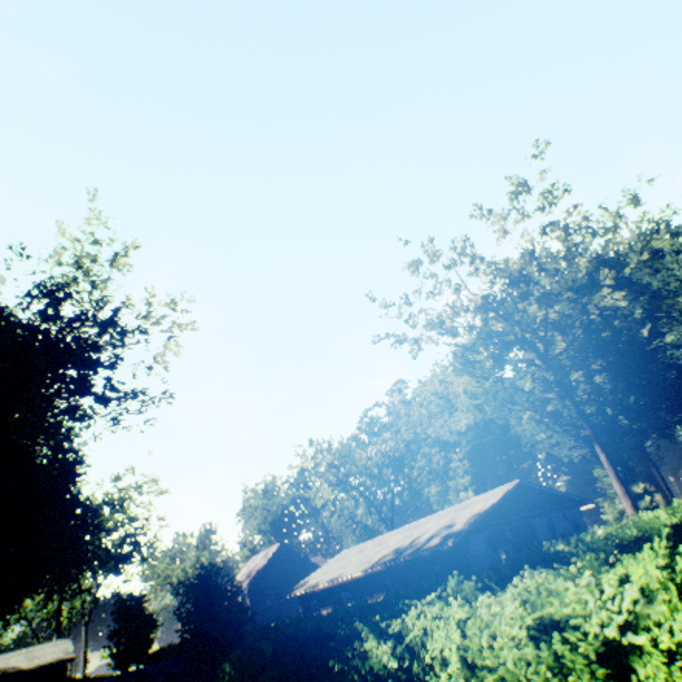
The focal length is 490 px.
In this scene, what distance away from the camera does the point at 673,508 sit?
21.2m

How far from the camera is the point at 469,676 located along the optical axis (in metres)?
6.43

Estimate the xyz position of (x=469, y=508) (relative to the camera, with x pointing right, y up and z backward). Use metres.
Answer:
(7.53, -9.77, -27.61)

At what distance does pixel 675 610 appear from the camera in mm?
4269

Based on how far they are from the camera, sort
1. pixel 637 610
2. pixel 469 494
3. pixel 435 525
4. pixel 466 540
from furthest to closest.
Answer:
pixel 469 494, pixel 435 525, pixel 466 540, pixel 637 610

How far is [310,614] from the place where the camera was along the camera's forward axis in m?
19.5

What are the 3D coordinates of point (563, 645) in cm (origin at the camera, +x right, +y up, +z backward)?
(250, -342, -516)

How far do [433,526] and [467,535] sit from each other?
15.7 ft

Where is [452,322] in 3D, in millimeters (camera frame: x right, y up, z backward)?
(8756, 1265, -37789)

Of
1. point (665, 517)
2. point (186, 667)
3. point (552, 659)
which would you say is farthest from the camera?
point (665, 517)

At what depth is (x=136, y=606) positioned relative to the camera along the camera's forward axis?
1549 inches

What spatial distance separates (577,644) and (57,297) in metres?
27.2

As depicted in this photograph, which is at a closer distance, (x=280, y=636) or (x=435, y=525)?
(x=280, y=636)

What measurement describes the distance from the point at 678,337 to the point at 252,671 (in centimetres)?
5746

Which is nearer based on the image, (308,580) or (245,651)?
(245,651)

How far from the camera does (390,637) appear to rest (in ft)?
27.0

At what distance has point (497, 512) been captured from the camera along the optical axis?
25.8m

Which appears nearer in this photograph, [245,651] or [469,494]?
[245,651]

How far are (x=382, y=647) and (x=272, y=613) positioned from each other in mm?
59125

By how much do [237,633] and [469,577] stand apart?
29.2 feet

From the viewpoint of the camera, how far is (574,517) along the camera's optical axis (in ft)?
93.5

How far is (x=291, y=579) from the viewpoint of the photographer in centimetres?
6231

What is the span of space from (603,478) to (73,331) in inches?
2390
